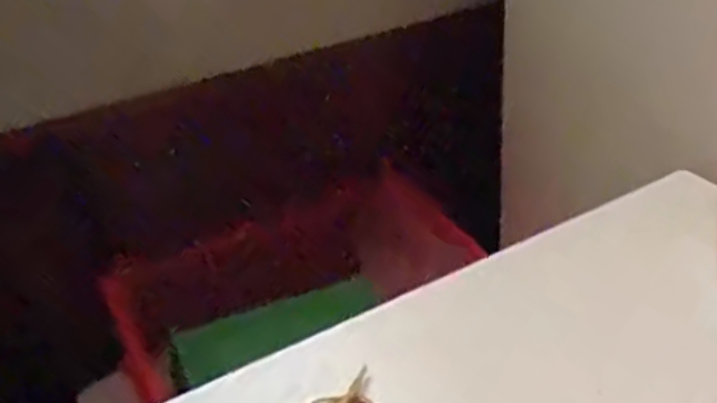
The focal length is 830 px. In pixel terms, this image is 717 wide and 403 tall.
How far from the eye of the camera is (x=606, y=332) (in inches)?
24.02

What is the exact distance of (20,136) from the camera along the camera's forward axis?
2.545 ft

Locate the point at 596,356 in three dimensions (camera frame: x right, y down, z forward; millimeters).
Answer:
(172, 112, 582)

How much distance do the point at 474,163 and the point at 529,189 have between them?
112 millimetres

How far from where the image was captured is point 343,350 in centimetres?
59.7

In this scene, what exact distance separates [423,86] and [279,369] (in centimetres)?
70.5

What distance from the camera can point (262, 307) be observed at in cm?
109.3

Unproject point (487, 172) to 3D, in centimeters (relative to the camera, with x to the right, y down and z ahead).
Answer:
(20.2, -4.6, 128.0)

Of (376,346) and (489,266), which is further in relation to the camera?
(489,266)

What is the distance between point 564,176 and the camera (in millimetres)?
1198

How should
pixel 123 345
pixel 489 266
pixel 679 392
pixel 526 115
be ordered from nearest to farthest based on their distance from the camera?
1. pixel 679 392
2. pixel 489 266
3. pixel 123 345
4. pixel 526 115

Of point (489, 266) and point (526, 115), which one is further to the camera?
point (526, 115)

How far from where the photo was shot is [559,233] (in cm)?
73.2

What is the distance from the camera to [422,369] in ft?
1.879

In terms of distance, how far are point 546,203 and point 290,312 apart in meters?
0.407

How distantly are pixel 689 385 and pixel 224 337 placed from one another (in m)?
0.632

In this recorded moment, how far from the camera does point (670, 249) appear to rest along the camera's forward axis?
2.474ft

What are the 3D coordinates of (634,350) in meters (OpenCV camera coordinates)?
(0.204, 0.110, 0.594)

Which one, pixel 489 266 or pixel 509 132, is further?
pixel 509 132

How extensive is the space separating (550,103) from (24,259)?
0.723 meters

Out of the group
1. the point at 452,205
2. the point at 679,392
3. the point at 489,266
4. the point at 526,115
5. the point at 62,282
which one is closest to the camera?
the point at 679,392

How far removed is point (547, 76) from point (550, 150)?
0.110m

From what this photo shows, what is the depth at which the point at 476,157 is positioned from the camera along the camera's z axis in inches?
50.18
